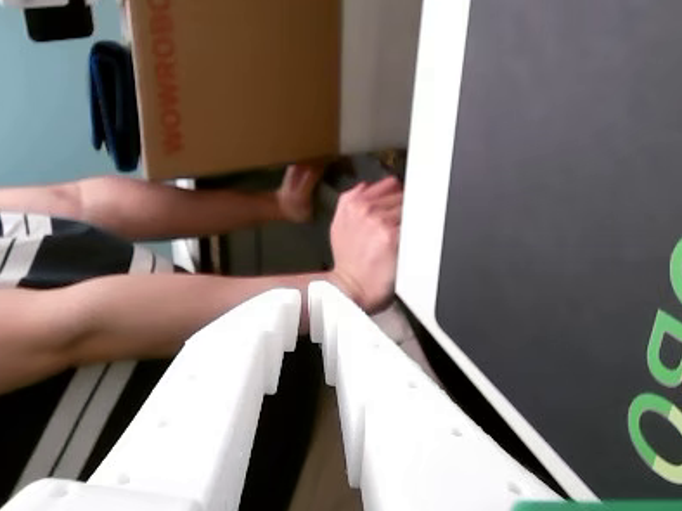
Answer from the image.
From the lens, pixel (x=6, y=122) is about 2.346 m away.
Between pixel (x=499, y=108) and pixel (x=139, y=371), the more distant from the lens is pixel (x=139, y=371).
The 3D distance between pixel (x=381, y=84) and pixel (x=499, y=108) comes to 0.452 m.
